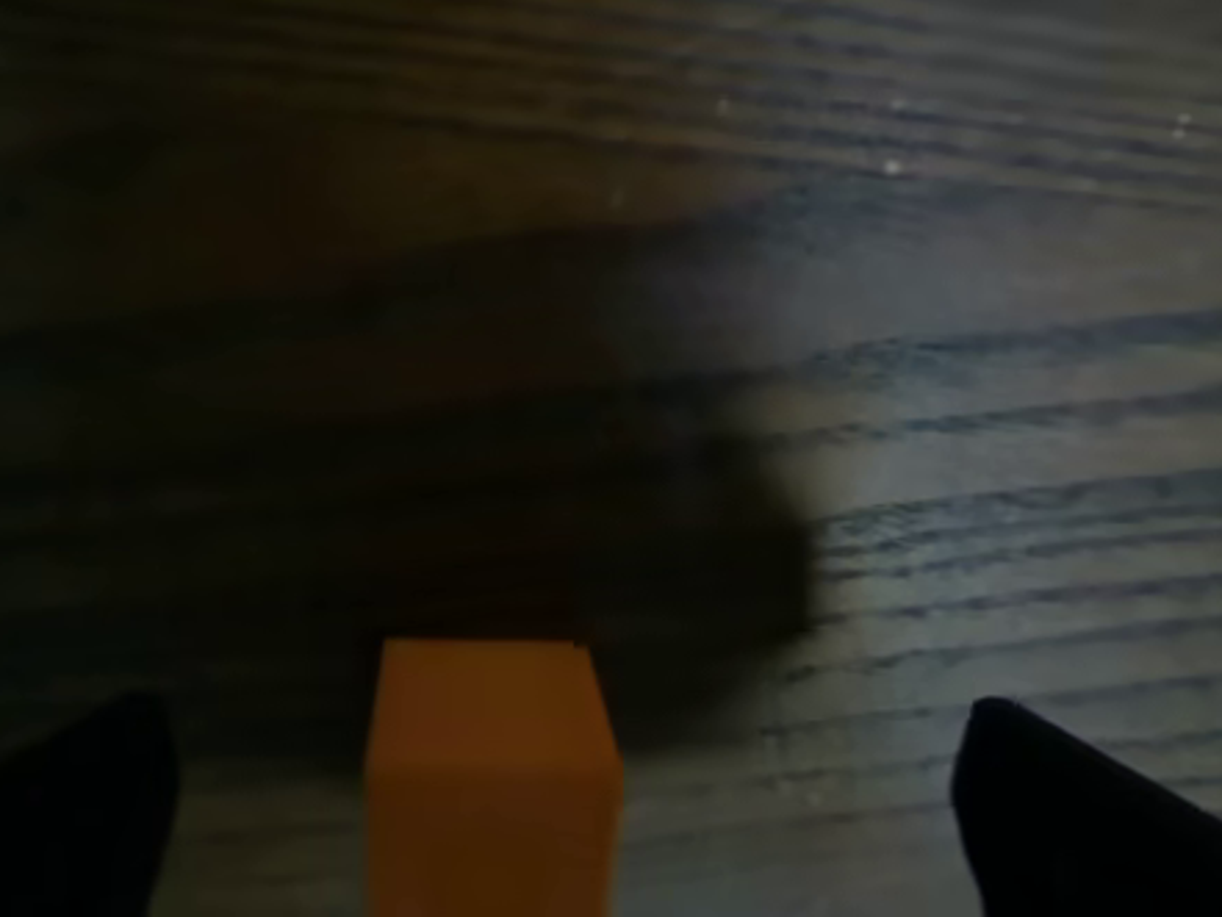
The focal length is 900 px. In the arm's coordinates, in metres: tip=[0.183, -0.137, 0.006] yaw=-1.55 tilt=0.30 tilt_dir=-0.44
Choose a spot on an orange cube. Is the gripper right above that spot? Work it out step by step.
Orange cube: pixel (491, 768)
Going straight down, the gripper lands at: (558, 751)
Gap right in the picture ≈ -0.008 m
Gap up in the picture ≈ 0.005 m
Picture right, in the arm's axes = (cos(yaw), sin(yaw)) = (cos(-1.55), sin(-1.55)) = (0.021, -1.000)
Picture up, in the arm's axes = (-sin(yaw), cos(yaw)) = (1.000, 0.021)
Move = gap right × picture right + gap up × picture up = -0.008 × (0.021, -1.000) + 0.005 × (1.000, 0.021) = (0.005, 0.008) m
Goal = tip + move = (0.183, -0.137) + (0.005, 0.008) = (0.188, -0.129) m
Length of the move = √(0.005² + 0.008²) = 0.009 m
Lined up (within 0.02 m)? 0.009 < 0.02, so yes
